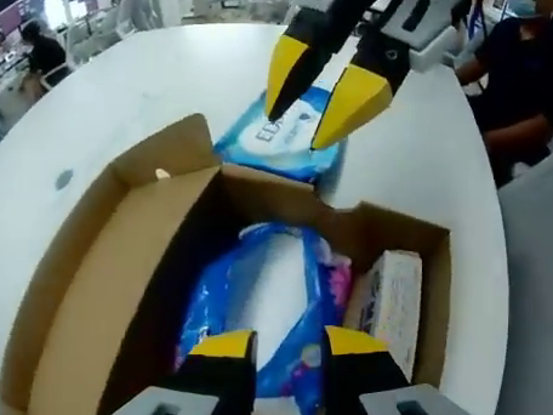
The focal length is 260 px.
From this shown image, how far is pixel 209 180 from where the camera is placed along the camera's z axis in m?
0.154

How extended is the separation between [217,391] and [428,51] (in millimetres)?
154

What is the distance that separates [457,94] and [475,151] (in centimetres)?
21.5

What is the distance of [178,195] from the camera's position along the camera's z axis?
16.2 cm

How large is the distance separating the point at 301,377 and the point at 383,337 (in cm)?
5.3

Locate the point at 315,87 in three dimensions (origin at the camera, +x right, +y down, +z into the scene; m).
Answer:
(0.050, -0.156, 0.307)

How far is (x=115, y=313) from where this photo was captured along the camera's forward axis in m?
0.113

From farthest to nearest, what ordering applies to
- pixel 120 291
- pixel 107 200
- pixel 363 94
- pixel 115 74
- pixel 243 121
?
pixel 115 74
pixel 243 121
pixel 107 200
pixel 120 291
pixel 363 94

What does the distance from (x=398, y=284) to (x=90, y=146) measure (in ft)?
1.452

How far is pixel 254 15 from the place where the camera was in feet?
6.587

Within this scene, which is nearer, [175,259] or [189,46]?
[175,259]

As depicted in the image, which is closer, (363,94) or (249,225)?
(363,94)

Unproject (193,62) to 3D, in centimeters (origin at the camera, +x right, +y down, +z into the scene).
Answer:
(-18.3, -31.5, 47.3)

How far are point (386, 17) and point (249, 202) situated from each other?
140 mm

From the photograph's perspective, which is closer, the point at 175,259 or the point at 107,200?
the point at 175,259

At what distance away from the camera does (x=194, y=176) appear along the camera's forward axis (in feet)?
0.559

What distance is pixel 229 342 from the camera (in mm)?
90

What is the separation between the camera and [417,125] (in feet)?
1.102

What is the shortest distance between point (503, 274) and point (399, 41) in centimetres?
27.1

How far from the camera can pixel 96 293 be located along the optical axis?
14.2 centimetres

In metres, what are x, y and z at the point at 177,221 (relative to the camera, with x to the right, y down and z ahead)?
(-0.056, 0.008, 0.139)

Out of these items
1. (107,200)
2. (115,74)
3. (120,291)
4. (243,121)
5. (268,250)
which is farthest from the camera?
(115,74)

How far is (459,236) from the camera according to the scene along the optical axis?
0.227 m
